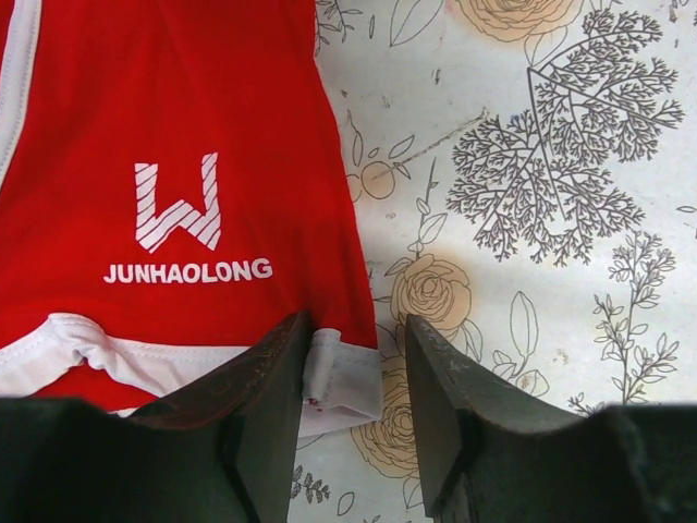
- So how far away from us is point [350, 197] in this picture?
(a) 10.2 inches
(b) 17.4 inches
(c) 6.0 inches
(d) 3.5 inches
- (c) 6.0 inches
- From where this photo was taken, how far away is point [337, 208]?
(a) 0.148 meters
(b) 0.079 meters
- (a) 0.148 meters
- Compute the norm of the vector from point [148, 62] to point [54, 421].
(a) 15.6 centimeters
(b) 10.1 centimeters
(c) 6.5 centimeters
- (a) 15.6 centimeters
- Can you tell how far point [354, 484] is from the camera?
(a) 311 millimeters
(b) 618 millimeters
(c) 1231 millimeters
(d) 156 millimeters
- (d) 156 millimeters
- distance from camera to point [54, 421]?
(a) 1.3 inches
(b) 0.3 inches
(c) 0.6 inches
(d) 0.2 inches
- (a) 1.3 inches
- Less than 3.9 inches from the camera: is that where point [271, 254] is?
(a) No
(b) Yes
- (a) No
